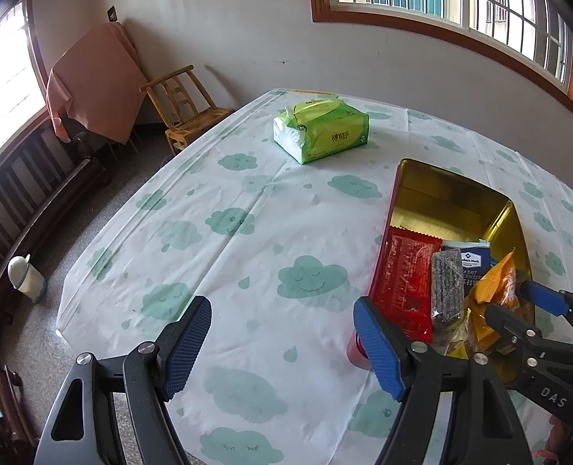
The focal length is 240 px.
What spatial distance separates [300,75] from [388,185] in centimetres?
113.9

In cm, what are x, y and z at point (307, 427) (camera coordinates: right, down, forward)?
(1.7, 15.0, 13.6)

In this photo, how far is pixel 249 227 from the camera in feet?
0.885

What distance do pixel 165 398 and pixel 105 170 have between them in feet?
6.898

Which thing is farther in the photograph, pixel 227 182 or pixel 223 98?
pixel 223 98

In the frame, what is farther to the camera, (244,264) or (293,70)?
(293,70)

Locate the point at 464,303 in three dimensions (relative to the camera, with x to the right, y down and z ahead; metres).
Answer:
(0.130, 0.050, 0.130)

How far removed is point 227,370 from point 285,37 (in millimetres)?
1403

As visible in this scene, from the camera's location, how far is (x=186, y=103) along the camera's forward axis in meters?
1.301

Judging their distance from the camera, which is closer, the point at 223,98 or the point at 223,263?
the point at 223,263

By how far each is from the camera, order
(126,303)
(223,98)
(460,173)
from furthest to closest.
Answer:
(223,98) > (460,173) > (126,303)

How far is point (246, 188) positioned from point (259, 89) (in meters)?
1.270

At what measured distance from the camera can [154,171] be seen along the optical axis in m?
1.494

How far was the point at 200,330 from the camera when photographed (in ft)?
0.310

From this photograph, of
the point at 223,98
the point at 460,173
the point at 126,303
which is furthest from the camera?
the point at 223,98

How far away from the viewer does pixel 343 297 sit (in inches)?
8.13

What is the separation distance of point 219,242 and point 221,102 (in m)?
1.554

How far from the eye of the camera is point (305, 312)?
201 mm

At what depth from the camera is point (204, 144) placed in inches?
16.29

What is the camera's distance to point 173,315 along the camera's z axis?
0.205 m

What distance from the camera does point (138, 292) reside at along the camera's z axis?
223mm

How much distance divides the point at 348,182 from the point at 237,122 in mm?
298

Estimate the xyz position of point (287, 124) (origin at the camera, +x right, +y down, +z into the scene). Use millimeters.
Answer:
(2, -156, 318)
